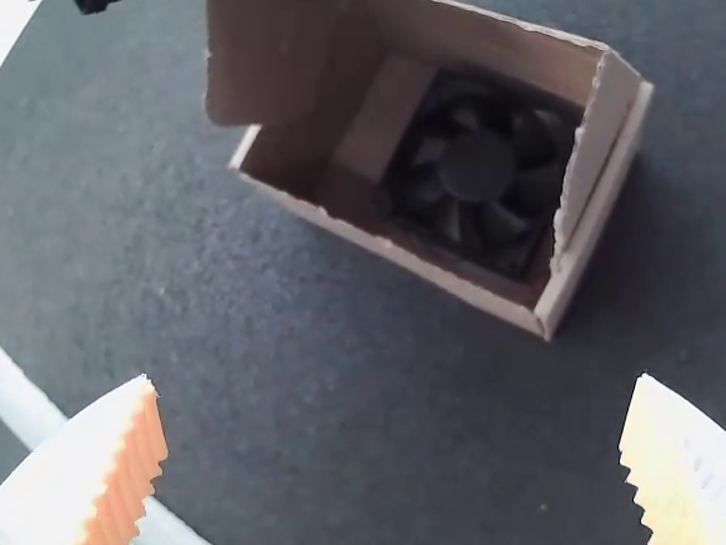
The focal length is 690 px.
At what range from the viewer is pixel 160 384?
431 mm

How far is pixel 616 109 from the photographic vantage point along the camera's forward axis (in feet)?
0.900

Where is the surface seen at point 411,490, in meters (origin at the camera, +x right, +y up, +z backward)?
(0.027, -0.123, -0.372)

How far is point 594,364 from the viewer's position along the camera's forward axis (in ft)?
1.171

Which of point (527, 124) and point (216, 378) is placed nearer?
point (527, 124)

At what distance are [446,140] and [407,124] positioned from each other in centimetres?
4.3

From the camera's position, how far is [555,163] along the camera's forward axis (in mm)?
364

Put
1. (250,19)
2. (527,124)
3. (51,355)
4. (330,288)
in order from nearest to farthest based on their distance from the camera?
(250,19) → (527,124) → (330,288) → (51,355)

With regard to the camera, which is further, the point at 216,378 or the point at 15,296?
the point at 15,296

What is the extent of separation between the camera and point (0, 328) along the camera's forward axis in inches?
19.21

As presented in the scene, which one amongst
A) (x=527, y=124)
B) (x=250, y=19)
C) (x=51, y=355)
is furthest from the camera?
(x=51, y=355)

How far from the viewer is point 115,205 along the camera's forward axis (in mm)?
470

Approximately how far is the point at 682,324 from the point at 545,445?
0.103 meters

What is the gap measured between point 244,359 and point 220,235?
0.270 feet

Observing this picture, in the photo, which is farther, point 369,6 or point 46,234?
point 46,234

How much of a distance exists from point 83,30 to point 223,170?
0.756 feet

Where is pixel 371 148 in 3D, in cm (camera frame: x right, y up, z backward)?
(0.5, 7.6, -41.6)

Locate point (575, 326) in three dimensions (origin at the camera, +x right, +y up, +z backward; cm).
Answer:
(11.6, -3.0, -36.4)

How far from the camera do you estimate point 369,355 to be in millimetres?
395

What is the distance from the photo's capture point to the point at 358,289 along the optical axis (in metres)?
0.405

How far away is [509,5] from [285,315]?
24.7 cm

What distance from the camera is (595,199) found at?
0.288 m

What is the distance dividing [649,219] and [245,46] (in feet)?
0.782
